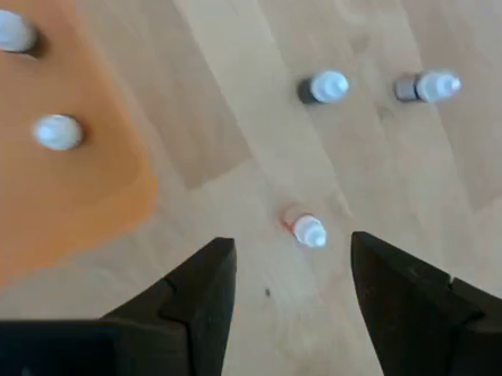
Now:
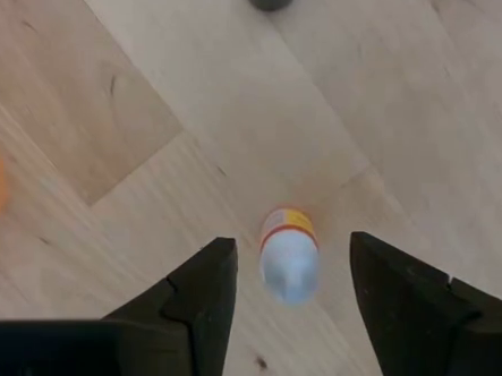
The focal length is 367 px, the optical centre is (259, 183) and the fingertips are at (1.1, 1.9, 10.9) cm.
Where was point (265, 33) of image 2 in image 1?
[303, 115]
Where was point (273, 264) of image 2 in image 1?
[293, 232]
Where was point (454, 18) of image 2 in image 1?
[387, 124]
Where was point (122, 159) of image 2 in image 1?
[216, 166]
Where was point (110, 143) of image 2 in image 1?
[211, 156]
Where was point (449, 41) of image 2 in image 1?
[383, 133]
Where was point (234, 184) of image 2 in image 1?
[272, 189]
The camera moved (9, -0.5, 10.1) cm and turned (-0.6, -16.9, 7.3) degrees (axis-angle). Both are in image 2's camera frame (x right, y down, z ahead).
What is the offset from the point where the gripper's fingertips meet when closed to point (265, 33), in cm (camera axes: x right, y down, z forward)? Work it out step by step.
In image 1: (303, 115)
Lens distortion: small
Without the rotation = (303, 115) rotated by (0.6, 16.9, -7.3) degrees = (410, 93)
Shift in x = 410 - 265 = 145 px
Pixels from centre = 410 - 259 = 151 px
Depth = (focal length * move right - pixels from centre * move ahead) / shift = (367 * 9 - 151 * 10.1) / 145 = (3303 - 1525.1) / 145 = 1777.9 / 145 = 12.3 cm
Right of the camera = (x - centre x) * depth / focal length = (265 - 259) * 12.3 / 367 = 0.2 cm
Down from the camera = (y - centre y) * depth / focal length = (33 - 183) * 12.3 / 367 = -5.0 cm
Offset = (right, down, depth) - fingertips = (0.2, -5.0, 12.3) - (1.1, 1.9, 10.9) = (-0.9, -6.9, 1.4) cm
Is that point where the fingertips would close? no
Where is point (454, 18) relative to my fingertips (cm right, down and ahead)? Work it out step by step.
In image 1: (387, 124)
Lens distortion: small
Without the rotation = (387, 124) rotated by (0.6, 16.9, -7.3) degrees = (516, 84)
Shift in y = 84 - 18 = 66 px
Pixels from centre = 84 - 183 = -99 px
Depth = (focal length * move down - pixels from centre * move ahead) / shift = (367 * (-0.5) - (-99) * 10.1) / 66 = (-183.5 - (-999.9)) / 66 = 816.4 / 66 = 12.4 cm
Right of the camera: about 6.7 cm
Down from the camera: about -5.7 cm
Offset = (right, down, depth) - fingertips = (6.7, -5.7, 12.4) - (1.1, 1.9, 10.9) = (5.6, -7.6, 1.5) cm
Is that point where the fingertips would close? no
